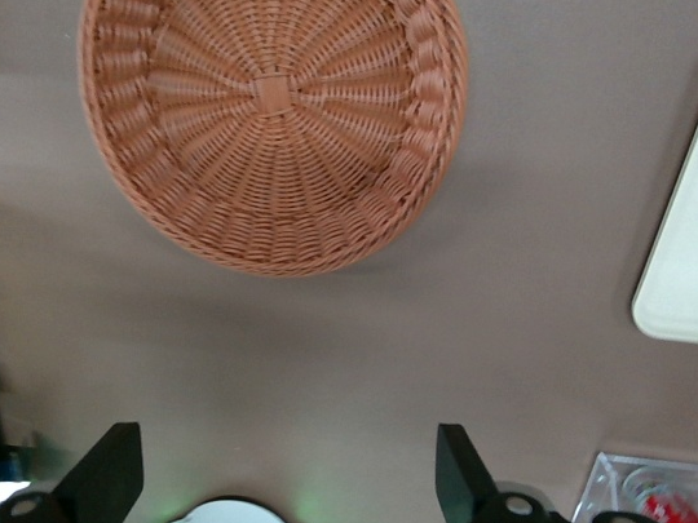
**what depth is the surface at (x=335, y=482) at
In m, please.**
Roughly 0.592 meters from the viewpoint.

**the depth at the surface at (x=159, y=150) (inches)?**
Its depth is about 17.2 inches.

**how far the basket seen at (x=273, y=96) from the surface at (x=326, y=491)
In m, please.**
Just about 0.455 meters.

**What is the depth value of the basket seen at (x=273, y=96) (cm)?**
Estimated at 41.4 centimeters.

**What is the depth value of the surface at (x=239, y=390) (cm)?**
Around 54.9 centimeters.

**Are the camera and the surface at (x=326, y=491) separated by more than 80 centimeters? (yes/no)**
no

